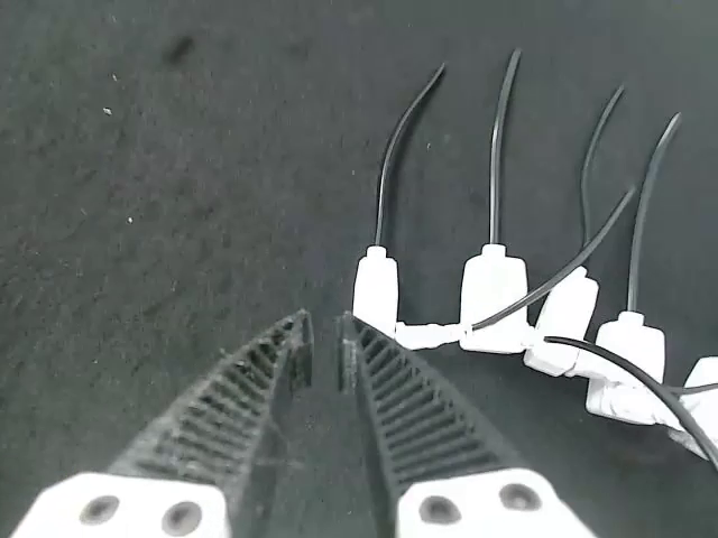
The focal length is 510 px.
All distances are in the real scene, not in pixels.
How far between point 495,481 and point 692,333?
0.264 meters

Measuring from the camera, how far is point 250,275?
27.1 cm

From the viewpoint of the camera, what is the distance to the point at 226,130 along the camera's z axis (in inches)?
11.30

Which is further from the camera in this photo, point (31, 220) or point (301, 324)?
point (31, 220)

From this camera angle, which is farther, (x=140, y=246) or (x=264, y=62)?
(x=264, y=62)

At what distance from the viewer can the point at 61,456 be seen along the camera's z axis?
0.245 m

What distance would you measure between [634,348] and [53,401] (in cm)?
28.8

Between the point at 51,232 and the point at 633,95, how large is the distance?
1.120 feet

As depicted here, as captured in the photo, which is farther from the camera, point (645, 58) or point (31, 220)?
point (645, 58)

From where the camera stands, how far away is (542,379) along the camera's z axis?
272 millimetres

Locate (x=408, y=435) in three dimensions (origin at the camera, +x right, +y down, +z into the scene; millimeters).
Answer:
(10, 31, 90)

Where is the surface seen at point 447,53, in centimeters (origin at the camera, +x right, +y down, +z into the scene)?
(5.7, -12.6, 30.8)

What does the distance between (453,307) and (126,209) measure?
18.4 cm

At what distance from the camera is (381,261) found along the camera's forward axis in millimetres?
258

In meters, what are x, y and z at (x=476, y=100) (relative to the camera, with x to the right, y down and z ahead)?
(0.073, -0.096, 0.303)

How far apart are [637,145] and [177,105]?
26.9cm

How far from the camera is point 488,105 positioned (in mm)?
303

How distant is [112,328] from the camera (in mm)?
260

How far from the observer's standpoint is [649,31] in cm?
32.1

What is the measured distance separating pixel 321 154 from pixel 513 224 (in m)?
0.116

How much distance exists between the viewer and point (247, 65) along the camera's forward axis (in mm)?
297

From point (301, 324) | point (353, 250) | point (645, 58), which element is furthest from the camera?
point (645, 58)

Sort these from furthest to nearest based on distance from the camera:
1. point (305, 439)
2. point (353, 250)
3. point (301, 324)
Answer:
point (353, 250)
point (305, 439)
point (301, 324)
